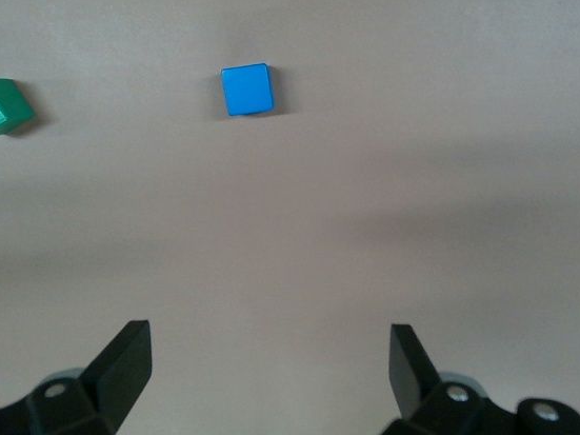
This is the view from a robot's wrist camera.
**Question:** Exceeds 3 cm in width: the blue block seen at 248,93? Answer yes or no.
**Answer:** yes

